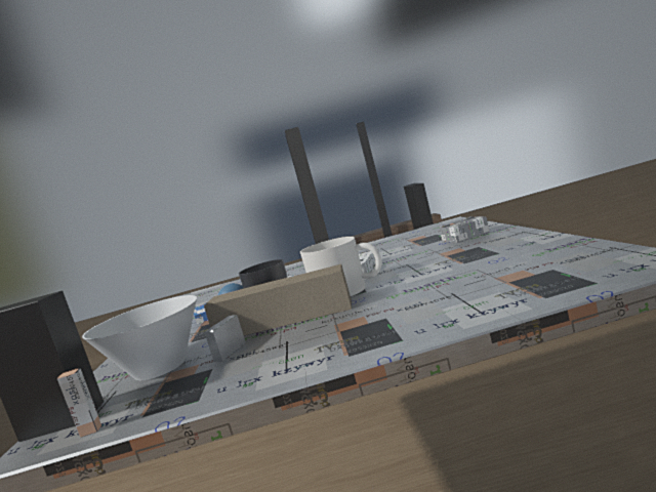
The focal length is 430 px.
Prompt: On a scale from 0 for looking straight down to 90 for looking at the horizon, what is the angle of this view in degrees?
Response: 82

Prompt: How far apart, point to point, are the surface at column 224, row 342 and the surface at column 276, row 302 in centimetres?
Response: 9.8

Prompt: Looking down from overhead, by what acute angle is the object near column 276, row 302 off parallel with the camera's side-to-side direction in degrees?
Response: 3

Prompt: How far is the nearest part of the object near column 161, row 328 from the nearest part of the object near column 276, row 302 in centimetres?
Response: 1.6

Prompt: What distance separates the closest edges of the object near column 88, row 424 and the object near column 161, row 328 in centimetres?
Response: 6.7

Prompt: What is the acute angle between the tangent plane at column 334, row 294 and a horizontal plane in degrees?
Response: 90

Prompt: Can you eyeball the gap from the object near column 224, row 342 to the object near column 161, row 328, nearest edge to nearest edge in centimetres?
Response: 3.4

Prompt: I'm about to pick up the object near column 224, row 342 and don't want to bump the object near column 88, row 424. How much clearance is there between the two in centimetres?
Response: 14.4

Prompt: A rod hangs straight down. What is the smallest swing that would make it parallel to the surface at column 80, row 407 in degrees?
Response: 0

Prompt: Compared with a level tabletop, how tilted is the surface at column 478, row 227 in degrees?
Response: 89

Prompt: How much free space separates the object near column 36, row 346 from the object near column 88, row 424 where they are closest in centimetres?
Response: 2.3

